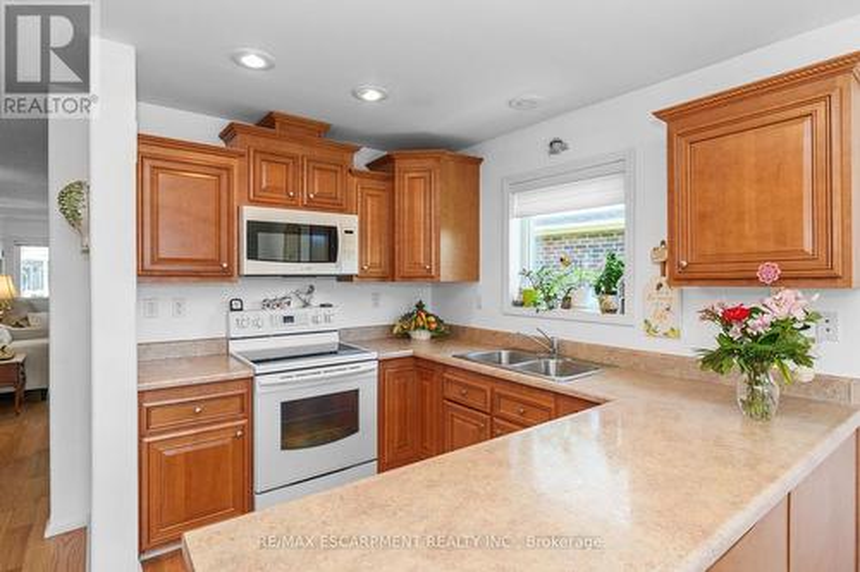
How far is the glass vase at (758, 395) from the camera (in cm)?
165.4
